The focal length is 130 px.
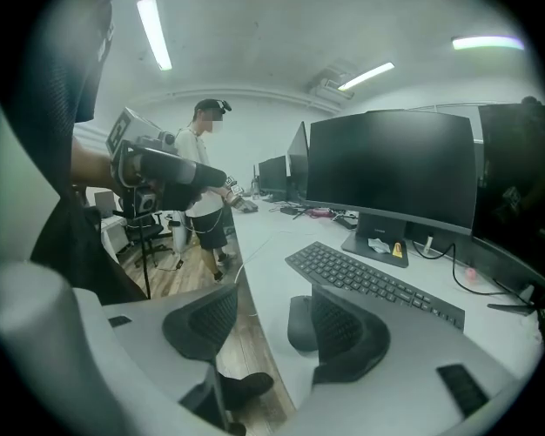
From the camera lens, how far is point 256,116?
8.178ft

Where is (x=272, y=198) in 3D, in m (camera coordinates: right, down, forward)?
(-0.005, -0.220, 1.495)

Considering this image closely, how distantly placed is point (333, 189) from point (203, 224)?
0.88m

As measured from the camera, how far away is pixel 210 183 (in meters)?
0.17

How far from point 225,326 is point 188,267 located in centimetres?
181.6

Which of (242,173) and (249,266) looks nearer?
(249,266)

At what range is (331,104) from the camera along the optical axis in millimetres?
2656

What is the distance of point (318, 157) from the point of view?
440mm

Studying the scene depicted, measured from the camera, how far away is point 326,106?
2.67 m

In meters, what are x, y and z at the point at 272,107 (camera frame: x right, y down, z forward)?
(-0.016, -2.575, 2.543)

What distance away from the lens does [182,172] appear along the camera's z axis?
11.3 cm

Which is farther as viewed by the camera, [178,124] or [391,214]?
[178,124]

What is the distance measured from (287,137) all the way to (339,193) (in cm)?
303.2

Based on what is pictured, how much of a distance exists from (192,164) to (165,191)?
10.7 centimetres

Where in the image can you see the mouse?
(300, 323)

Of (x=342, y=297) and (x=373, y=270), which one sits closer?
(x=342, y=297)

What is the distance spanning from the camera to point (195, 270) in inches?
56.19

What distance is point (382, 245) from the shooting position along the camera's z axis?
1.136ft
